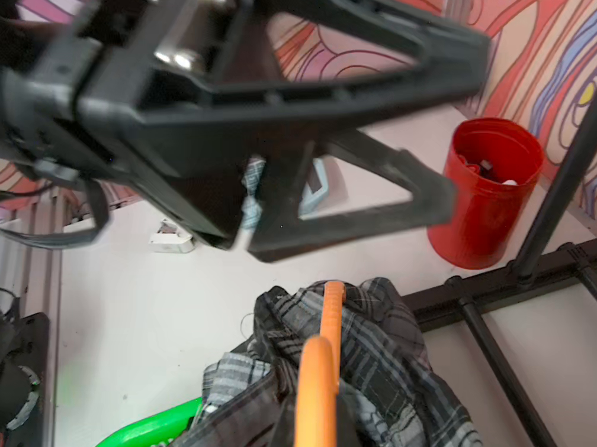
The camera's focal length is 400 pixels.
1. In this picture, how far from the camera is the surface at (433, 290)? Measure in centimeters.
Its depth is about 47.3 centimeters.
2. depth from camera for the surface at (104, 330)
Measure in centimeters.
Around 51.9 centimeters.
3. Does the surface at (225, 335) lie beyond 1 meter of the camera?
No
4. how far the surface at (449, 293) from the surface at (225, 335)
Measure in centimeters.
About 27.3 centimeters apart.
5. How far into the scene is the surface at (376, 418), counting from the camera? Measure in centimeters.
Around 19.6 centimeters.
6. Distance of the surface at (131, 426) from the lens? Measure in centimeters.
The camera is 35.3 centimeters from the surface at (131, 426).
